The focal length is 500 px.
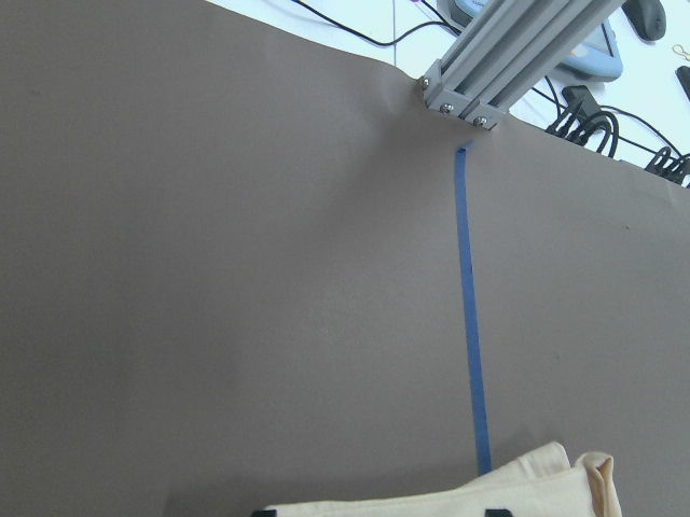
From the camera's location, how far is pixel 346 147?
34.9 cm

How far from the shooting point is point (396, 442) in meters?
0.275

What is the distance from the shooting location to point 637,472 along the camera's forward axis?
1.123 feet

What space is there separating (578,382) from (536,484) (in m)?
0.087

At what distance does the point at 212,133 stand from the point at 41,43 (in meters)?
0.105

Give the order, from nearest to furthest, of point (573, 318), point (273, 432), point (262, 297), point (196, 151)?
point (273, 432), point (262, 297), point (196, 151), point (573, 318)

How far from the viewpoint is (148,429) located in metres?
0.227

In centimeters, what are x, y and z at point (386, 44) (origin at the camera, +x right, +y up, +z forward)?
(4.8, 25.3, 58.4)

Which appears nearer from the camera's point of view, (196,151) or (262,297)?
(262,297)

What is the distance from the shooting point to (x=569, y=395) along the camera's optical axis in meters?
0.345

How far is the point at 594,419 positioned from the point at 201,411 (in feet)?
0.870

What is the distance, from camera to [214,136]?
30.7 centimetres

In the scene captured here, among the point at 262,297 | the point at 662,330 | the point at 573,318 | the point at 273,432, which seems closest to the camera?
the point at 273,432

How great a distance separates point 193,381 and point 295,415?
54 millimetres

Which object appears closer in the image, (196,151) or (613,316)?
(196,151)

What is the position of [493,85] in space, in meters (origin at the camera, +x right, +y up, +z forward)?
(0.109, 0.130, 0.371)

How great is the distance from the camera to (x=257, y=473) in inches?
9.40

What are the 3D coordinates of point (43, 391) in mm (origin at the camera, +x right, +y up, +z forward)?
(-131, -56, 217)

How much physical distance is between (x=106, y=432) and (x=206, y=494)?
52 millimetres

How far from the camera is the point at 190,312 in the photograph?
257mm

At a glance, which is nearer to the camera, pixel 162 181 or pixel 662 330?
pixel 162 181

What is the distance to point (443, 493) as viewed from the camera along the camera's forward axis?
0.272m

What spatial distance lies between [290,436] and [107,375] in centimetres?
9.2
